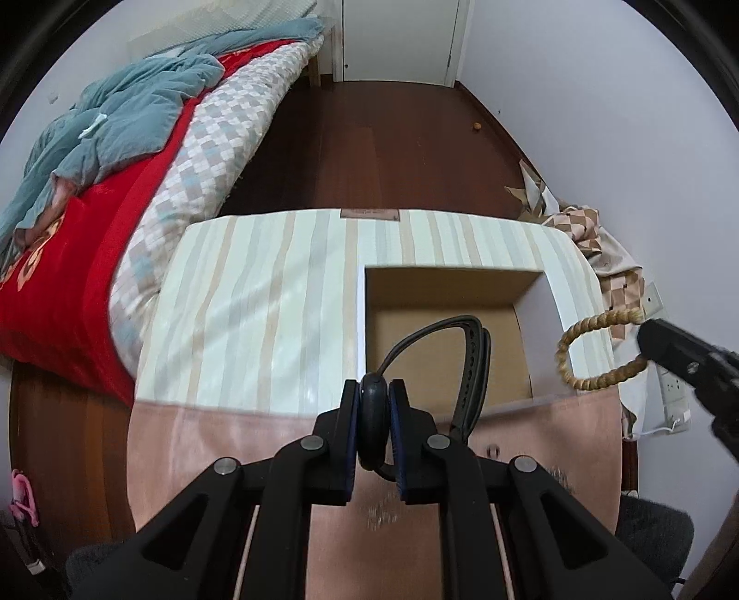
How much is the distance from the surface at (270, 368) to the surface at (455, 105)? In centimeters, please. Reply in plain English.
I get 200.5 cm.

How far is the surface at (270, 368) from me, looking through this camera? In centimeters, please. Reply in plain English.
It's roughly 25.1 cm from the lens.

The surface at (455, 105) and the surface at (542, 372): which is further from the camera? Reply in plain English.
My answer is the surface at (455, 105).

